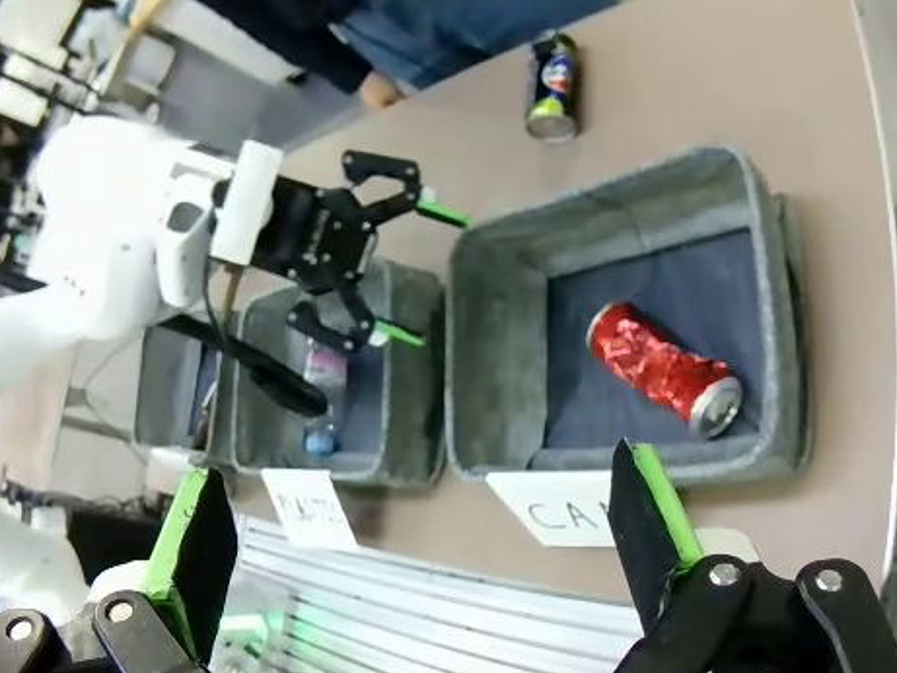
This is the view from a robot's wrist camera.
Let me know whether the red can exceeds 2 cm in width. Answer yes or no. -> Yes
